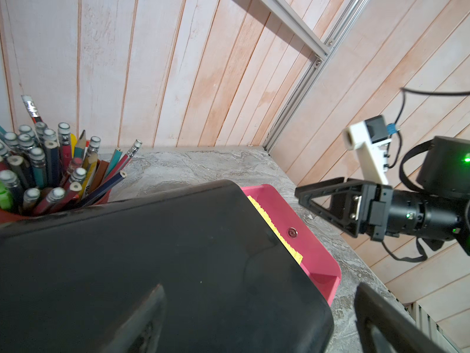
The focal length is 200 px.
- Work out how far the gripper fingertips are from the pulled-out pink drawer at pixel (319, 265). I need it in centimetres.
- About 23.8cm from the pulled-out pink drawer at pixel (319, 265).
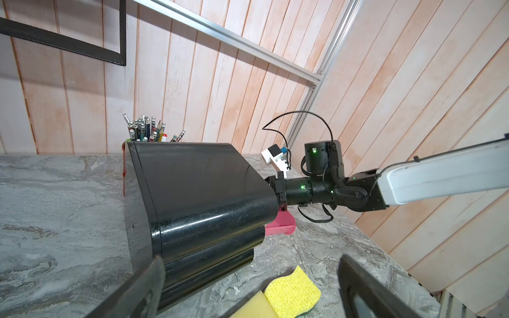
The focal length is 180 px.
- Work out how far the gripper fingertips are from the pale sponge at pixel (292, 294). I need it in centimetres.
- About 31.1cm from the pale sponge at pixel (292, 294).
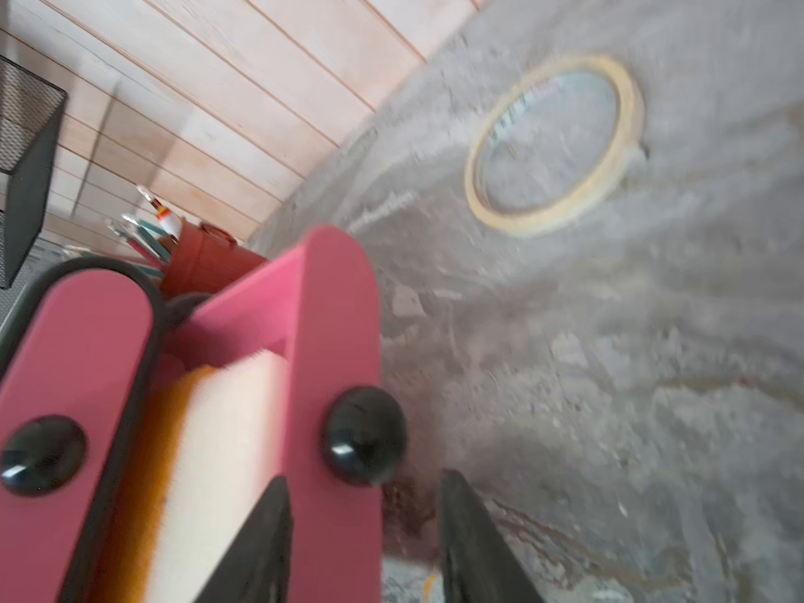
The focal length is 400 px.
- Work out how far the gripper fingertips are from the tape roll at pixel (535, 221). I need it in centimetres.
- About 14.4cm from the tape roll at pixel (535, 221).
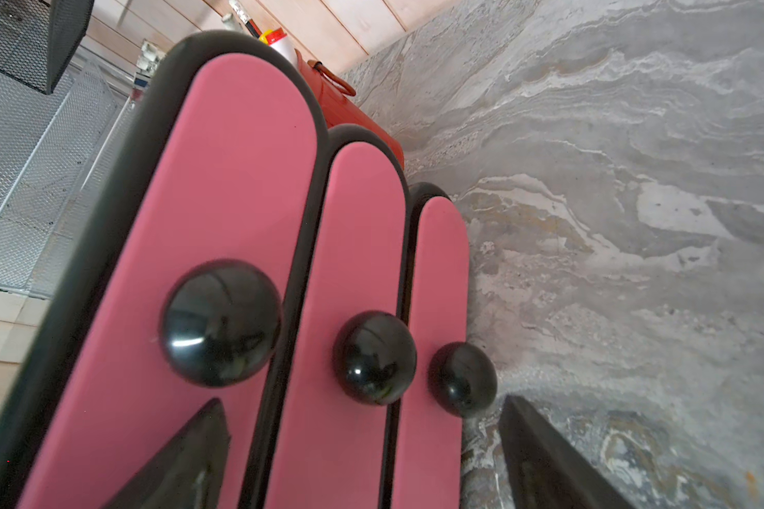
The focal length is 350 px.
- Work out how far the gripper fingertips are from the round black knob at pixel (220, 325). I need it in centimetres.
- About 4.7cm from the round black knob at pixel (220, 325).
